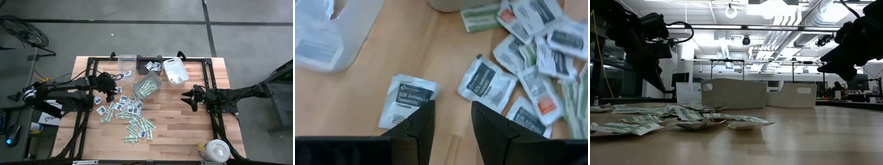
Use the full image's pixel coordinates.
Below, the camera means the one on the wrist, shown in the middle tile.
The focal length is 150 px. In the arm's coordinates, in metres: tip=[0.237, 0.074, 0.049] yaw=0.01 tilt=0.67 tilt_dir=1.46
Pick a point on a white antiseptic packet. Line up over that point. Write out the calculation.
White antiseptic packet: pixel (405, 99)
Where the gripper would land: (447, 117)
Offset right in the picture ≈ -0.046 m
Offset up in the picture ≈ 0.018 m
Picture right, in the arm's axes = (cos(yaw), sin(yaw)) = (cos(0.01), sin(0.01)) = (1.000, 0.010)
Picture up, in the arm's axes = (-sin(yaw), cos(yaw)) = (-0.010, 1.000)
Move = offset right × picture right + offset up × picture up = -0.046 × (1.000, 0.010) + 0.018 × (-0.010, 1.000) = (-0.046, 0.018) m
New position = tip + move = (0.237, 0.074) + (-0.046, 0.018) = (0.191, 0.092) m
Length of the move = √((-0.046)² + 0.018²) = 0.049 m
Lined up already (within 0.02 m)? 0.049 ≥ 0.02, so no
